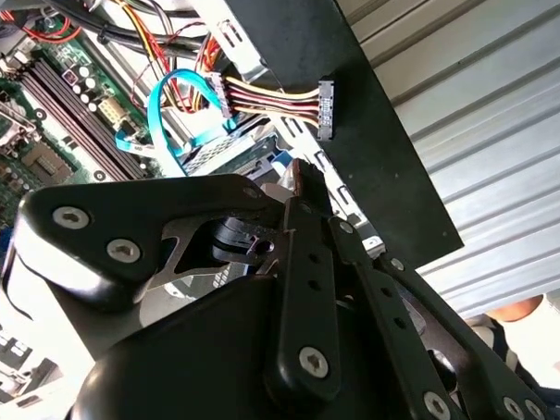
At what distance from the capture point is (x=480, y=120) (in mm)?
330

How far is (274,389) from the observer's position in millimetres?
61

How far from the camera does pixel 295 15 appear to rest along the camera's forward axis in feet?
0.460

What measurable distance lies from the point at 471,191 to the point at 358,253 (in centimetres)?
30.6

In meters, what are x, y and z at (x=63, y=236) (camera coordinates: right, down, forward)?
(-0.042, 0.005, 0.070)

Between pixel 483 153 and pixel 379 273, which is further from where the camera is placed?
pixel 483 153

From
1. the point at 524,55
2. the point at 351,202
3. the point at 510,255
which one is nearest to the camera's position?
the point at 351,202

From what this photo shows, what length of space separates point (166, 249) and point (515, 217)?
0.395m

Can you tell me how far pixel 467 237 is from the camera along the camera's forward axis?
39.6cm

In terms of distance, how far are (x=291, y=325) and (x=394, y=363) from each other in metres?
0.023

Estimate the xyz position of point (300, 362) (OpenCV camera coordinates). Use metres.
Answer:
(0.004, 0.026, 0.063)

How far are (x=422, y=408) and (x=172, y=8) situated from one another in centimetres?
32.0

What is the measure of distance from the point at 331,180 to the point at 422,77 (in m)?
0.190

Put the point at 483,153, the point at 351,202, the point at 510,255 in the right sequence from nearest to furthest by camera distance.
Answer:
the point at 351,202 < the point at 483,153 < the point at 510,255

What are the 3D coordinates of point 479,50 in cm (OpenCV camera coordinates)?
(16.4, -13.1, 29.9)

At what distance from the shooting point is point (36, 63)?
305 mm

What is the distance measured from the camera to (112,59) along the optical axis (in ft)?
1.033

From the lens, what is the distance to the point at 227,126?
25.6 centimetres

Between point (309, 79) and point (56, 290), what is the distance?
121 mm

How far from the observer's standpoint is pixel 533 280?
41.8 cm

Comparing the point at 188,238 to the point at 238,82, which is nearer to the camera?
the point at 188,238

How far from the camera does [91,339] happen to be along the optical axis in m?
0.066

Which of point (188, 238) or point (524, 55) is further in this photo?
point (524, 55)
